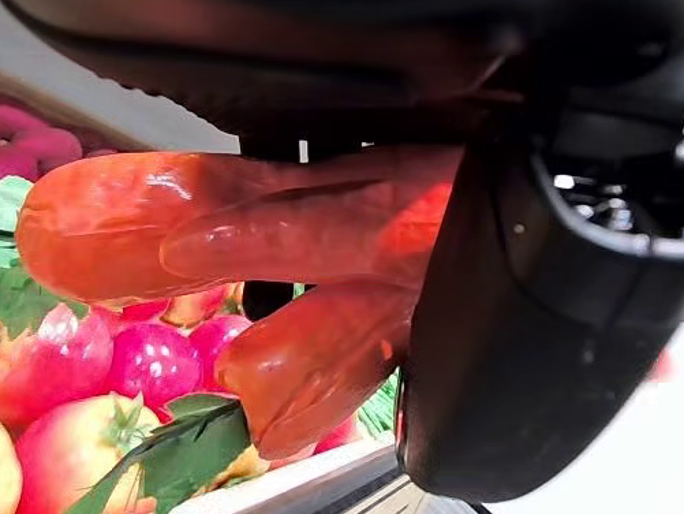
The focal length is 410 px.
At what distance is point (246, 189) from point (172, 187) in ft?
0.048

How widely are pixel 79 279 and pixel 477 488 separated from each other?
0.290 feet

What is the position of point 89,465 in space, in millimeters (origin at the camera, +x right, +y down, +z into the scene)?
(-116, 96, 204)

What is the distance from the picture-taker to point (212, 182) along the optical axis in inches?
3.42

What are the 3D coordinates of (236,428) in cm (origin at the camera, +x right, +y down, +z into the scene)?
(-2.4, 3.9, 9.8)

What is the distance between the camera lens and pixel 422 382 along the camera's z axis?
0.073 m

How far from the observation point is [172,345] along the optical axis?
1.011 ft

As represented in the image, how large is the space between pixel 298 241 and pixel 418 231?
0.078 feet

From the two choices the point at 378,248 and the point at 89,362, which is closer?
the point at 378,248

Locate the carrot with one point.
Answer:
(231,230)

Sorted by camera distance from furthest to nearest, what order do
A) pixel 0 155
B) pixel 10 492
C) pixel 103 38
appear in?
pixel 0 155
pixel 10 492
pixel 103 38

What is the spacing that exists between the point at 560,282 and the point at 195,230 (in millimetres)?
66

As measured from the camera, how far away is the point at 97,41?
53 millimetres

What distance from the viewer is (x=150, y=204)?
8.6cm

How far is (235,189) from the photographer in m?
0.087

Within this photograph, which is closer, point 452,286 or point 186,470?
point 452,286

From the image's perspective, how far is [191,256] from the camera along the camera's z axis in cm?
8.5

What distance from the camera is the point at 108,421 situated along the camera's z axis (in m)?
0.225
